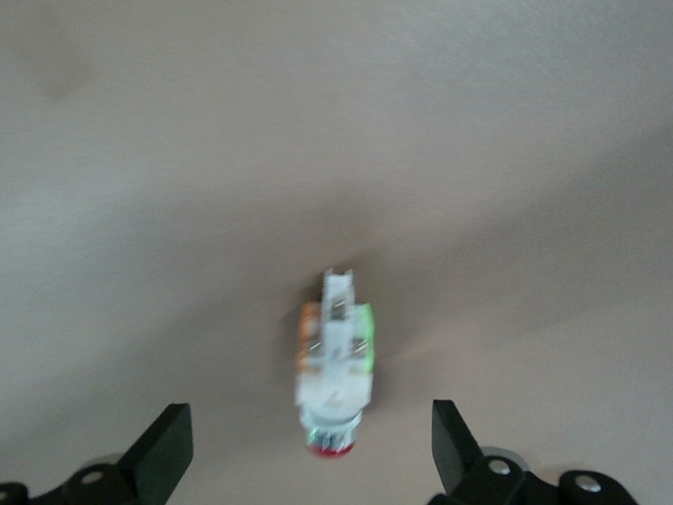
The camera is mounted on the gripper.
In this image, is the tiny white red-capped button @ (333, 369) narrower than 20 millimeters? No.
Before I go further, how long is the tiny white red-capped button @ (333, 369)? Approx. 83 millimeters.
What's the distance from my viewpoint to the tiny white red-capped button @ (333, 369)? Approx. 170 millimeters.
